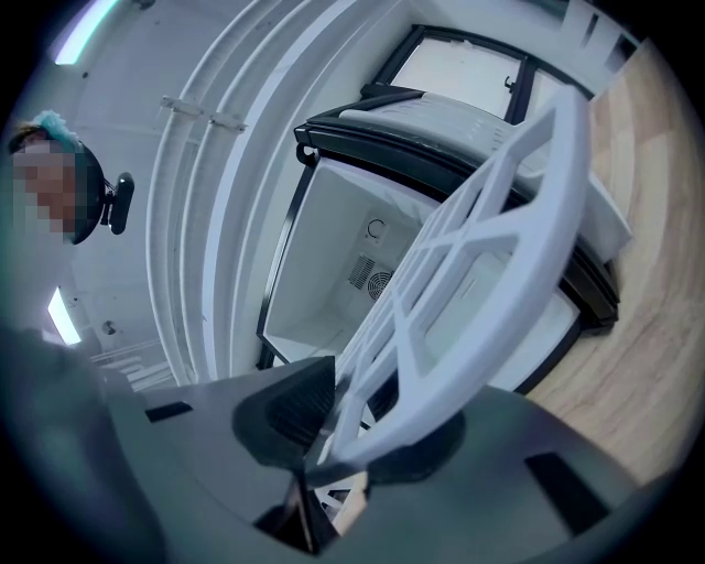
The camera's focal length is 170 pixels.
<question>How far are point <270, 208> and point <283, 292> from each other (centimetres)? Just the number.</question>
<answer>68.7</answer>
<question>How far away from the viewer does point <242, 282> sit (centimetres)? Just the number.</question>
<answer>97.4</answer>
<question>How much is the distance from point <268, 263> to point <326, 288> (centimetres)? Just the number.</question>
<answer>72.6</answer>
